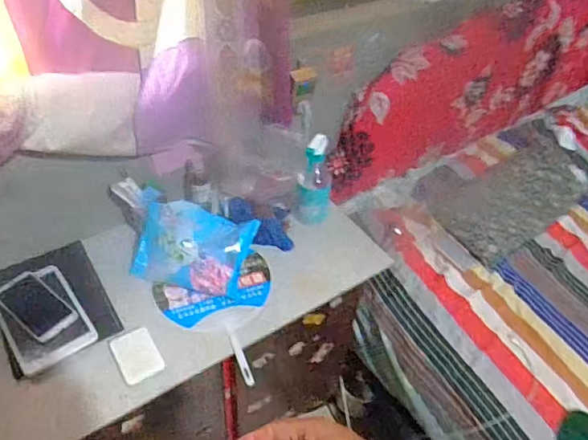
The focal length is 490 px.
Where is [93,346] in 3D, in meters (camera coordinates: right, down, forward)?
(-0.344, 0.217, 0.840)

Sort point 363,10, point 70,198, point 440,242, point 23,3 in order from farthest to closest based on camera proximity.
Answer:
point 440,242 → point 363,10 → point 70,198 → point 23,3

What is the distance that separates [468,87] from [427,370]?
0.802 m

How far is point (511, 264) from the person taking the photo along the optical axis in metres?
1.353

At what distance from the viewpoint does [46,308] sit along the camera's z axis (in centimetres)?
87.6

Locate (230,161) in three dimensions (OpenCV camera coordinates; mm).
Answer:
(-133, -123, 1034)

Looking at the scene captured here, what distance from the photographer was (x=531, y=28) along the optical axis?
1.440m

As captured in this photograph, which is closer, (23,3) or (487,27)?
(23,3)

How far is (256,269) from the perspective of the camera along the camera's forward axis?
3.285 feet

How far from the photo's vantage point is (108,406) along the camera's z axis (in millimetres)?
793

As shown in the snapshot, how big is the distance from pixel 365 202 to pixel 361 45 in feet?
1.407

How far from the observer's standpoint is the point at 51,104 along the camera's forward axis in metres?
0.812

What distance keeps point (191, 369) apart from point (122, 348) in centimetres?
12.3

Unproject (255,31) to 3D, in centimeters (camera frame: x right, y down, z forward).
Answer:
(-7.6, -37.3, 96.8)

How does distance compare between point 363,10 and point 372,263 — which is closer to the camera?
point 372,263

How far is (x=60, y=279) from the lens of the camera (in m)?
0.932

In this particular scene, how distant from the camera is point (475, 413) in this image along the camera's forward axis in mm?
1065

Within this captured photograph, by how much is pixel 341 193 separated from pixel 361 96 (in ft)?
0.891

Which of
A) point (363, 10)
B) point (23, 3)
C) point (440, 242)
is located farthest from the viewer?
point (440, 242)

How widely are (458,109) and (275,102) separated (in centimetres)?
67.2

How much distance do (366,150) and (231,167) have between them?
0.432m

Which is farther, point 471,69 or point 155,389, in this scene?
point 471,69

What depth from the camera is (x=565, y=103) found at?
1799 millimetres
